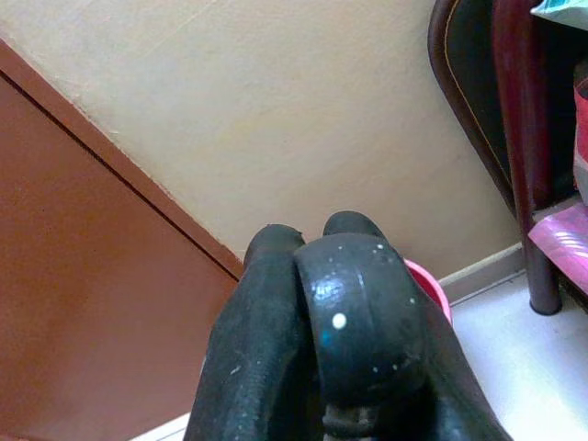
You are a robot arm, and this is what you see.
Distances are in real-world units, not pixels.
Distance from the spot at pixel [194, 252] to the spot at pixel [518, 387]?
64.2 centimetres
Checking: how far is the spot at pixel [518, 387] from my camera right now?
68.5 centimetres
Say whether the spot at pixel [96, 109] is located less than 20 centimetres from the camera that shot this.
nope
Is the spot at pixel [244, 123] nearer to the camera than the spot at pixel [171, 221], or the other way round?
the spot at pixel [244, 123]
